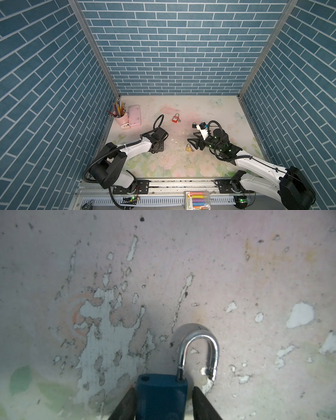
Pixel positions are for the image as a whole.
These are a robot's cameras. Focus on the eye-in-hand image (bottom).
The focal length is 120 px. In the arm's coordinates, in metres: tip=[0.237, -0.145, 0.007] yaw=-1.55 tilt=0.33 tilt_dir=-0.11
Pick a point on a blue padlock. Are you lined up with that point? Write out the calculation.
Blue padlock: at (162, 395)
Spot straight below the gripper: (162, 393)
Error right in the picture ≈ -0.001 m
Error up in the picture ≈ 0.006 m
Picture right, in the arm's axes = (cos(yaw), sin(yaw)) = (cos(-1.55), sin(-1.55)) = (0.021, -1.000)
Picture up, in the arm's axes = (-sin(yaw), cos(yaw)) = (1.000, 0.021)
Move = error right × picture right + error up × picture up = -0.001 × (0.021, -1.000) + 0.006 × (1.000, 0.021) = (0.006, 0.001) m
Target = tip + move = (0.237, -0.145) + (0.006, 0.001) = (0.243, -0.144) m
Distance to move = √(0.006² + 0.001²) = 0.006 m
Lined up (within 0.02 m)? 0.006 < 0.02, so yes
